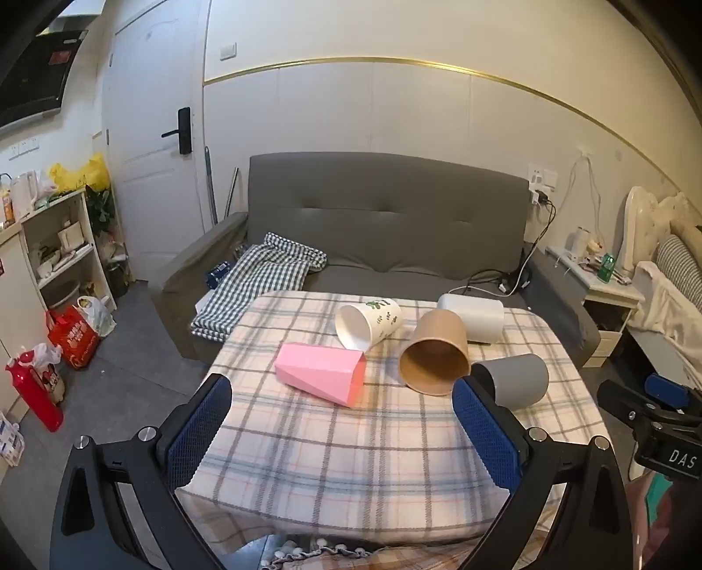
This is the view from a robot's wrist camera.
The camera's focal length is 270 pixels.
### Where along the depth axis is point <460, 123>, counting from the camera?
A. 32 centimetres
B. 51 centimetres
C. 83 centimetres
C. 83 centimetres

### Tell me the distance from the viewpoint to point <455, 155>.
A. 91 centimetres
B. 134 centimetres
A. 91 centimetres

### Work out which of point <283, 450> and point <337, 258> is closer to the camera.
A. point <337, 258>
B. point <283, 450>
B. point <283, 450>

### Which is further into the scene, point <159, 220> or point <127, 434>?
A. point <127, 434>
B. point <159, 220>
B. point <159, 220>

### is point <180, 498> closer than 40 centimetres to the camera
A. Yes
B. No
A. Yes

